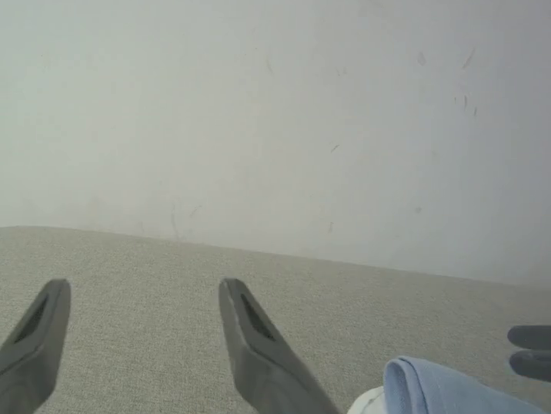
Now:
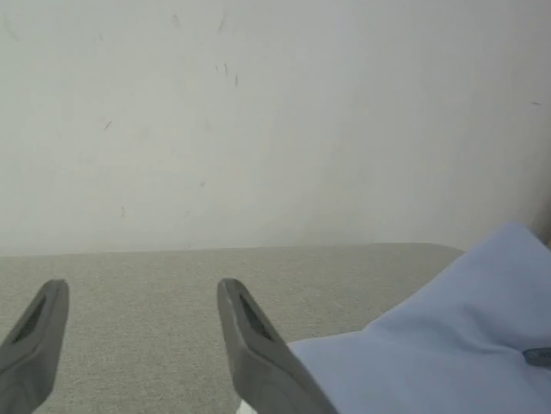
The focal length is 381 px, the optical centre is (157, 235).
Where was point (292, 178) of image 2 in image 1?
[523, 216]
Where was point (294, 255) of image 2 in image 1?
[524, 290]
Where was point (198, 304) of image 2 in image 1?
[422, 310]
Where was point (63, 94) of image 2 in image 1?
[299, 118]
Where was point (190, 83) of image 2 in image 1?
[422, 113]
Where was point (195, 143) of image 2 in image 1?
[418, 169]
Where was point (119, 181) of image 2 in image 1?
[333, 197]
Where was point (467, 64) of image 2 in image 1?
out of view
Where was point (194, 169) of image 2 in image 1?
[411, 195]
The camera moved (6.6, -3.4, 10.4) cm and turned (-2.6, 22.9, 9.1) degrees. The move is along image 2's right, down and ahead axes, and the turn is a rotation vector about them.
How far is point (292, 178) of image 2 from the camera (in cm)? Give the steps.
In image 1: (523, 216)
Lens distortion: too large to triangulate
Depth by eye ≈ 61.9 cm
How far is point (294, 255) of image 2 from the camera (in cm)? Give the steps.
In image 1: (524, 290)
Lens distortion: too large to triangulate
Depth by eye ≈ 41.9 cm
